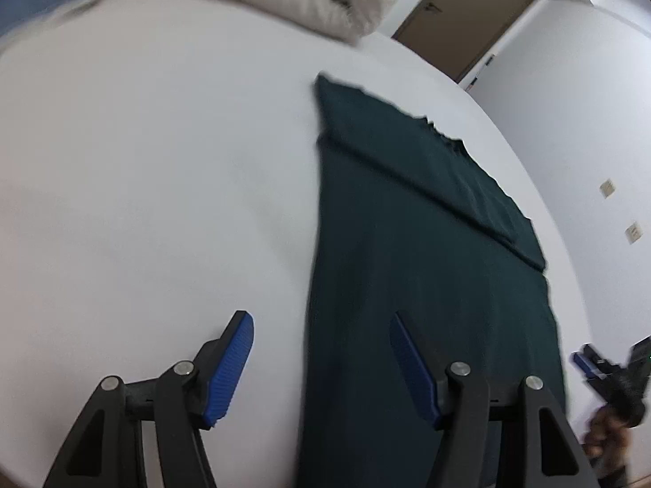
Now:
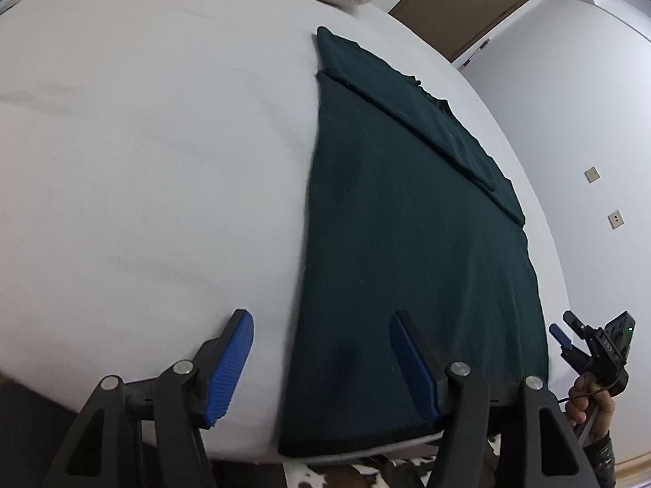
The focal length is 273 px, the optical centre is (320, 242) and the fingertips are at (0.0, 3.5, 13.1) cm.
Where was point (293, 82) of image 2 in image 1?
[290, 151]
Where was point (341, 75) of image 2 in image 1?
[345, 138]
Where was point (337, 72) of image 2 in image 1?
[341, 135]
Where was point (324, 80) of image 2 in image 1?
[327, 148]
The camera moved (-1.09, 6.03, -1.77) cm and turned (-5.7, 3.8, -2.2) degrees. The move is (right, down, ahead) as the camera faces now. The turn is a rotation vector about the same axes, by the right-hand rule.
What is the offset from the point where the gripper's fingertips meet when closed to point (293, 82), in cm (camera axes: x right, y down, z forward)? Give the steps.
Same point in image 1: (290, 151)
Lens distortion: too large to triangulate
Estimated depth ≈ 22.8 cm
Right of the camera ≈ -2.7 cm
Down from the camera ≈ -15.4 cm
Offset = (right, down, depth) - fingertips = (-2.7, -15.4, 22.8) - (0.0, 3.5, 13.1) = (-2.7, -18.9, 9.7) cm
Is that point where the fingertips would close? no
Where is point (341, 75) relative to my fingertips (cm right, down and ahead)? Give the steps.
Same point in image 1: (345, 138)
Lens distortion: too large to triangulate
Estimated depth ≈ 25.8 cm
Right of the camera ≈ 2.2 cm
Down from the camera ≈ -18.4 cm
Offset = (right, down, depth) - fingertips = (2.2, -18.4, 25.8) - (0.0, 3.5, 13.1) = (2.2, -21.9, 12.7) cm
Is that point where the fingertips would close? no
